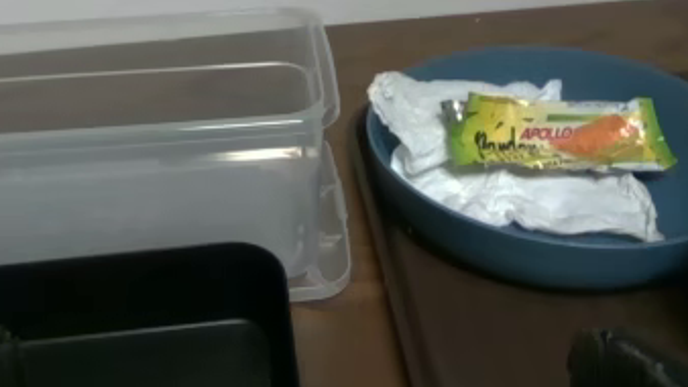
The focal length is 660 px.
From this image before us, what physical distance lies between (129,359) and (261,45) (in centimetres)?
17.7

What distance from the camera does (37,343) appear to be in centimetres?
30.8

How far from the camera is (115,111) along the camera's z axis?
0.38m

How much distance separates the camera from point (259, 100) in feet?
1.27

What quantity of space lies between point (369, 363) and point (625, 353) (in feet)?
0.74

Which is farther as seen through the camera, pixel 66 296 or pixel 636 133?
pixel 636 133

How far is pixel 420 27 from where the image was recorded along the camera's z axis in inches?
23.25

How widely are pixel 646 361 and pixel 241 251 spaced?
235 millimetres

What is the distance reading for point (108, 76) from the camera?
0.37 m

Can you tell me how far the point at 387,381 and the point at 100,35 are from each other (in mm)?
239

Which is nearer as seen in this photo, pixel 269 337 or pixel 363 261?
pixel 269 337

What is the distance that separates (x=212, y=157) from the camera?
0.944 feet

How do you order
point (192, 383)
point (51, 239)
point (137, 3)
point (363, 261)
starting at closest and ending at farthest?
point (192, 383)
point (51, 239)
point (363, 261)
point (137, 3)

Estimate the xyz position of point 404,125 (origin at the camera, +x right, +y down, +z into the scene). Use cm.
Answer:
(3.3, -3.9, 37.4)

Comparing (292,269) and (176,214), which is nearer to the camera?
(176,214)

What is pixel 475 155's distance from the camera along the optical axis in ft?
1.23

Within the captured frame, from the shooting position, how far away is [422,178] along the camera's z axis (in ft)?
1.22

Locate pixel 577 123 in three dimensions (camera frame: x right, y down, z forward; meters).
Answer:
(0.136, -0.042, 0.397)

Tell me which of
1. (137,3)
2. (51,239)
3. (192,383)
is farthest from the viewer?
(137,3)

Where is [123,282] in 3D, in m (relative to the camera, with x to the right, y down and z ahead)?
(-0.101, 0.040, 0.301)

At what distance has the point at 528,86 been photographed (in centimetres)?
43.3

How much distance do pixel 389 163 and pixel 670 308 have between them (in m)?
0.15

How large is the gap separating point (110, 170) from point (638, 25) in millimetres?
489
